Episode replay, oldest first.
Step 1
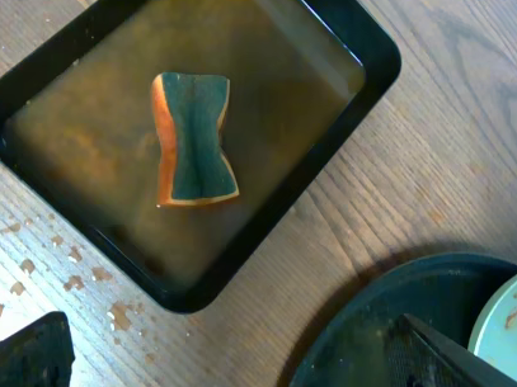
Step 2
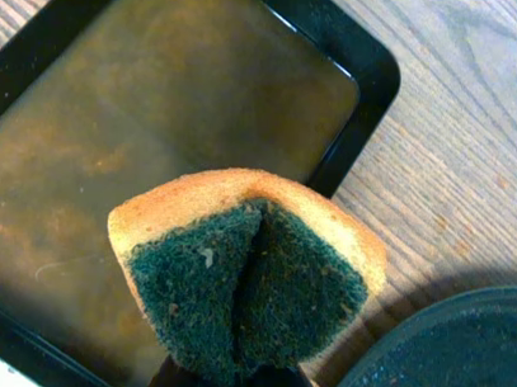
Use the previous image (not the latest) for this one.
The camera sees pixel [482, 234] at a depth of 15.8 in.
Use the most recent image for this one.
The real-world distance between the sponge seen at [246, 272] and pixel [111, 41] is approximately 9.0 in.
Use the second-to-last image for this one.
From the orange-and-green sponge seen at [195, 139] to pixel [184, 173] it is 1.0 in.
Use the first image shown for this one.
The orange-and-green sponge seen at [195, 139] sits 10.9 in from the camera.
